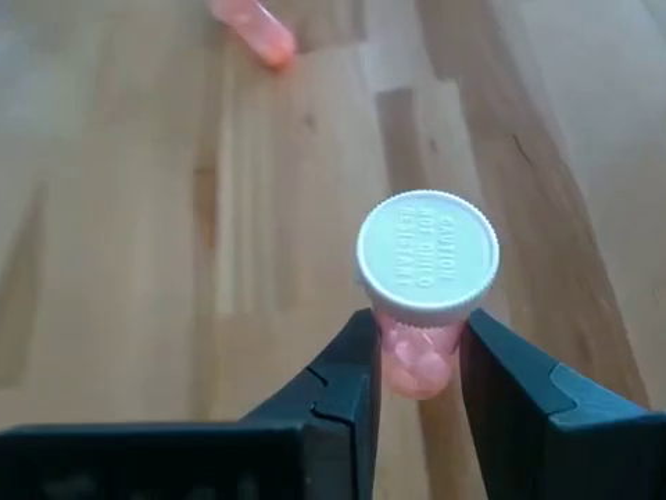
**When you look at this picture and think about how far things are from the camera, which would you say is nearer, the pink bottle at (423, 285) or the point at (526, 213)? Use a full sentence.**
In this photo, of the pink bottle at (423, 285) and the point at (526, 213), the one closer to the camera is the pink bottle at (423, 285).

**what's the real distance the point at (274, 311) to the pink bottle at (423, 285)
Give it in centimetres. Use a full sentence.**
The pink bottle at (423, 285) lies at a distance from the point at (274, 311) of about 14.2 cm.

**Which of the point at (373, 82) and the point at (450, 402) is at the front, depth-wise? Use a full sentence.**
In the depth comparison of the point at (373, 82) and the point at (450, 402), the closer one is the point at (450, 402).

**What's the camera's distance to the point at (343, 224) (centimetres)? Use a full sentence.**
In this image, the depth of the point at (343, 224) is roughly 21.9 cm.

